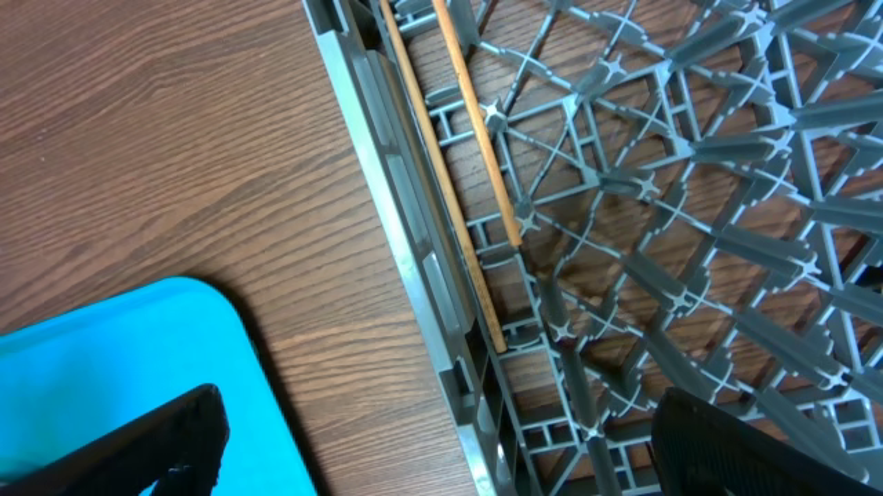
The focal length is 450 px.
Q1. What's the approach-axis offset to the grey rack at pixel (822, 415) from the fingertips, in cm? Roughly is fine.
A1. 13

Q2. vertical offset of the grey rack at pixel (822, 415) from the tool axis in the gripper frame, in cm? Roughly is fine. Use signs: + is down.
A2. +14

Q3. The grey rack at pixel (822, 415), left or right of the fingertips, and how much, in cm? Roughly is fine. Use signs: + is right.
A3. +24

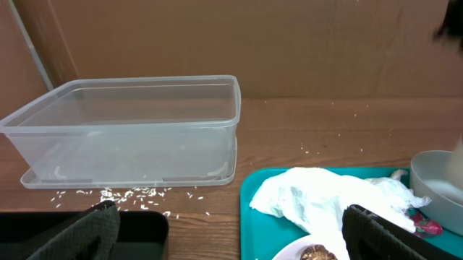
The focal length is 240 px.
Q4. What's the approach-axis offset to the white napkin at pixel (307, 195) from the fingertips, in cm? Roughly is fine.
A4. 13

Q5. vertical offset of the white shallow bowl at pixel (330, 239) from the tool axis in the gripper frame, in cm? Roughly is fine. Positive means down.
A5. +13

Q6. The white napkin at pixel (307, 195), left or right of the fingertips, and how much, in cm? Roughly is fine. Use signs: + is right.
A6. +8

